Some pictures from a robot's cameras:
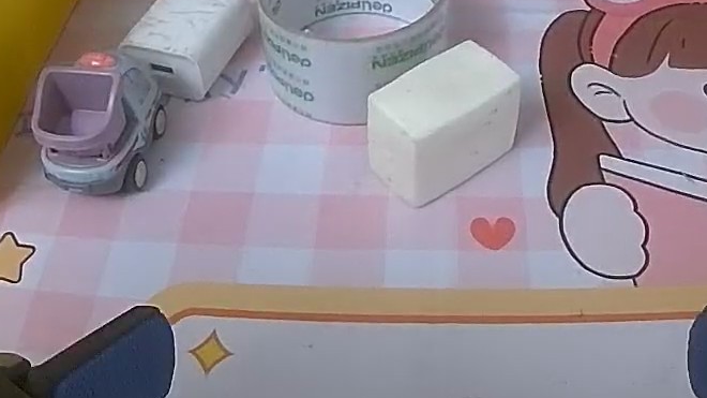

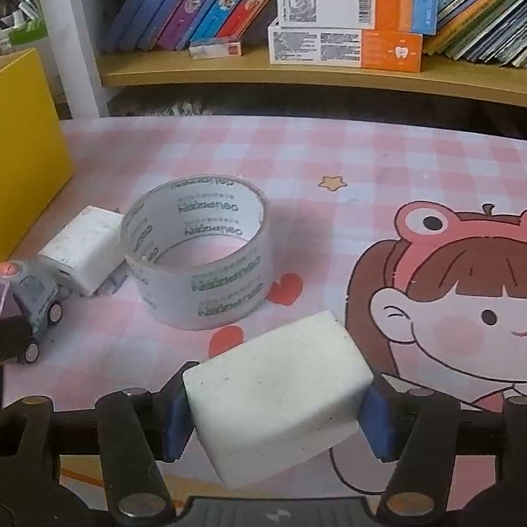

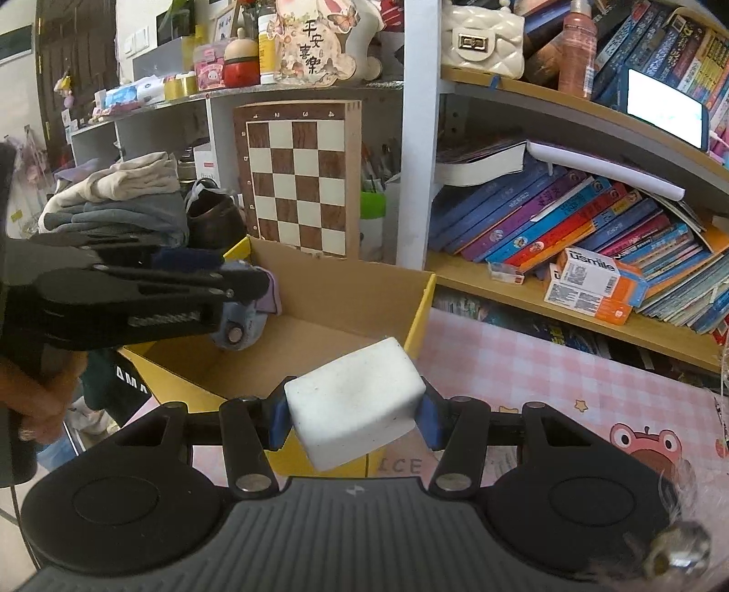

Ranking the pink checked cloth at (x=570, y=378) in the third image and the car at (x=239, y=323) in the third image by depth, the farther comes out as the pink checked cloth.
